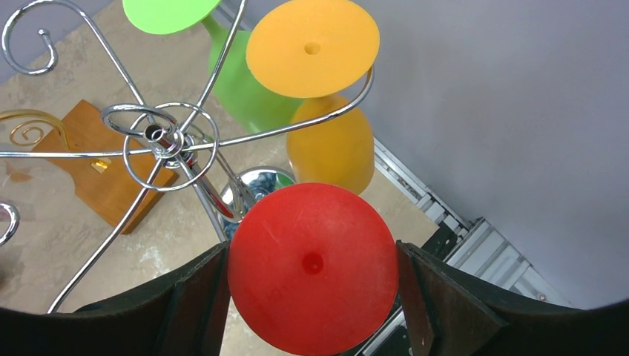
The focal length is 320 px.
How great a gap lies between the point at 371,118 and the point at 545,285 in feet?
1.187

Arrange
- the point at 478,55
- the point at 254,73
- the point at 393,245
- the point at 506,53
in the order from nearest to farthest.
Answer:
the point at 393,245, the point at 254,73, the point at 506,53, the point at 478,55

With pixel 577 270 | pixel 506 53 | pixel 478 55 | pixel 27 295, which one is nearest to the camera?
pixel 506 53

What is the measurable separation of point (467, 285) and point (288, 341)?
7.2 cm

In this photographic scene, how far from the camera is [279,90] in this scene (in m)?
0.170

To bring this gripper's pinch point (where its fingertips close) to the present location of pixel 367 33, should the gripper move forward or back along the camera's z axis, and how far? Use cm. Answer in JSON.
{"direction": "forward", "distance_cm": 2.8}

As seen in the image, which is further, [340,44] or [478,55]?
[478,55]

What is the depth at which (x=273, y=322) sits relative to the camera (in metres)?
0.125

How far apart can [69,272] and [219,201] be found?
42.6 centimetres

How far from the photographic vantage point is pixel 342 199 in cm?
13.8

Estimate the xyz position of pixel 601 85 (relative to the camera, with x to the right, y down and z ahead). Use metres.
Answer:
(0.197, -0.068, 0.223)

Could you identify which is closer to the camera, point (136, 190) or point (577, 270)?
point (577, 270)

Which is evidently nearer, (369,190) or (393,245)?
(393,245)

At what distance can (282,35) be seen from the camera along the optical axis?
0.608 ft

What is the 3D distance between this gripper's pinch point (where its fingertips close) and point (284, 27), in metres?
0.124

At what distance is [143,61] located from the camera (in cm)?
56.6

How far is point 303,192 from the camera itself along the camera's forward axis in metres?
0.140

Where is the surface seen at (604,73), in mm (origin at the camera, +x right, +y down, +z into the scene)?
(193, -74, 216)

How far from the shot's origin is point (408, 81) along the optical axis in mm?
389

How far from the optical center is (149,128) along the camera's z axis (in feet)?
0.566

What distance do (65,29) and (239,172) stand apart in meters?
0.423

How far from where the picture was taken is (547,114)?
10.72 inches

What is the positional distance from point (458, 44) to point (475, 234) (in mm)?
304

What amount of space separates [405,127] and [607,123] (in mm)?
253

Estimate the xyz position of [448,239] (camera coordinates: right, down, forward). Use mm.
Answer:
(200, 89, 502)

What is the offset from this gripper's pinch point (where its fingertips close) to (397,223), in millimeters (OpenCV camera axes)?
(121, 37, 349)

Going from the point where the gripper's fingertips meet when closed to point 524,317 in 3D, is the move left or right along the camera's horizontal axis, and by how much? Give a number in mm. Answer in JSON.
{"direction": "right", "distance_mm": 39}
